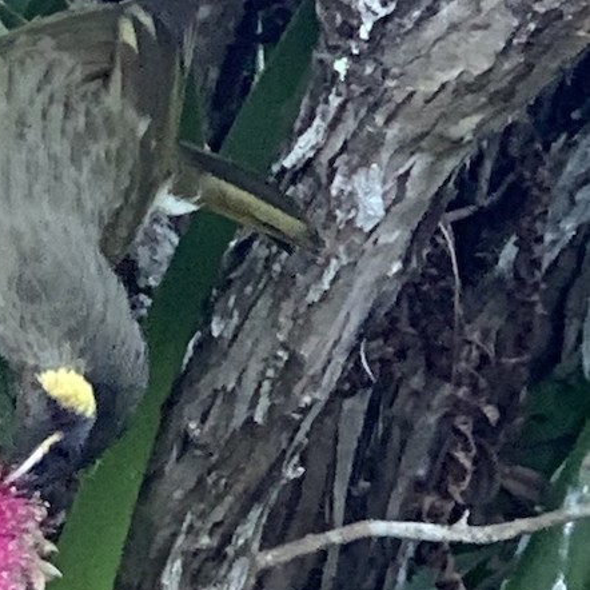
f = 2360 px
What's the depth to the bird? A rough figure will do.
Approx. 79 cm.
